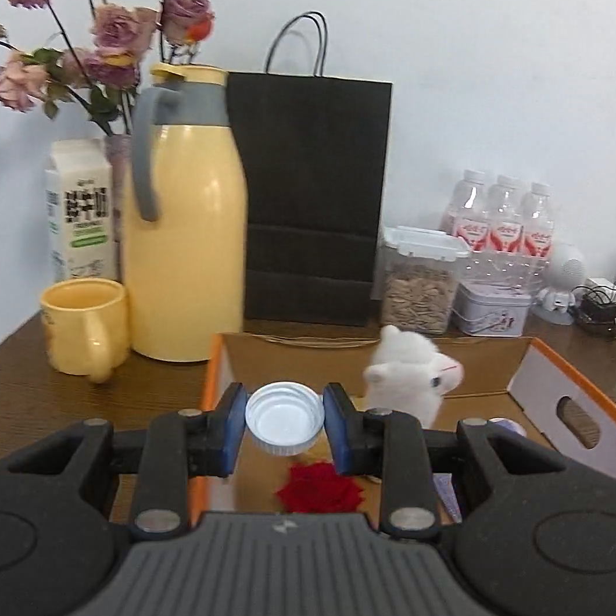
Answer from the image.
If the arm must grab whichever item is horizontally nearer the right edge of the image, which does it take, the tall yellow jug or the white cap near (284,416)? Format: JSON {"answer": "the white cap"}
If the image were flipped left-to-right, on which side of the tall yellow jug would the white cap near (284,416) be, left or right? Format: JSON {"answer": "left"}
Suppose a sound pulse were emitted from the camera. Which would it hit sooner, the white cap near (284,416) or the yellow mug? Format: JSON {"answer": "the white cap"}
